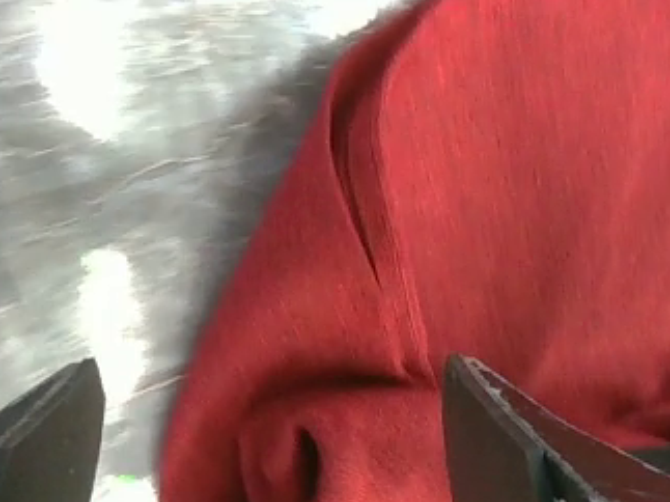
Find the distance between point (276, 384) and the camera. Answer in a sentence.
Point (276, 384) is at a depth of 19.9 cm.
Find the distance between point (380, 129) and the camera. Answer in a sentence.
Point (380, 129) is at a depth of 19.3 cm.
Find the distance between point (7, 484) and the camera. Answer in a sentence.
Point (7, 484) is at a depth of 9.3 cm.
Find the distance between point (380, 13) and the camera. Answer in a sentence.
Point (380, 13) is at a depth of 18.9 cm.
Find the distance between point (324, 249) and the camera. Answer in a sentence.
Point (324, 249) is at a depth of 19.3 cm.
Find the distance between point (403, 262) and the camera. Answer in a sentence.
Point (403, 262) is at a depth of 20.6 cm.
